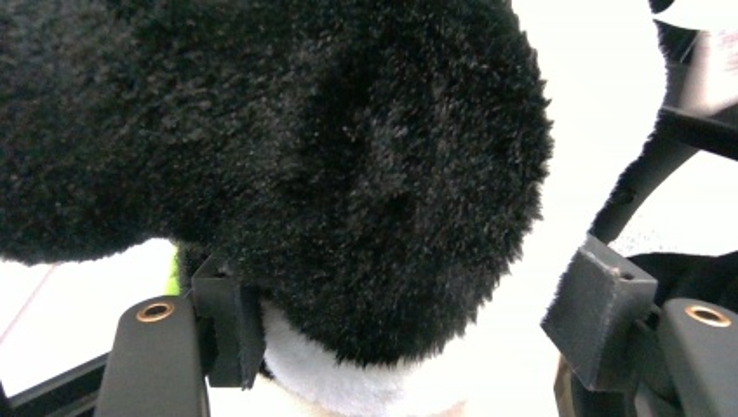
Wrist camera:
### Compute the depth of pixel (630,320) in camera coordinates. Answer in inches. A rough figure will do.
approx. 3 inches

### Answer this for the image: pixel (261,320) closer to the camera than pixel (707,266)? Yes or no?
yes

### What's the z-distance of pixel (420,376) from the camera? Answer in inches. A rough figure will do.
approx. 3 inches

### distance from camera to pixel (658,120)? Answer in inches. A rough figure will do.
approx. 13 inches

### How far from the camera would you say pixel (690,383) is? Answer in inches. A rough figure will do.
approx. 2 inches

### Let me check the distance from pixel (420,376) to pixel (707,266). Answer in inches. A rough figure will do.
approx. 16 inches

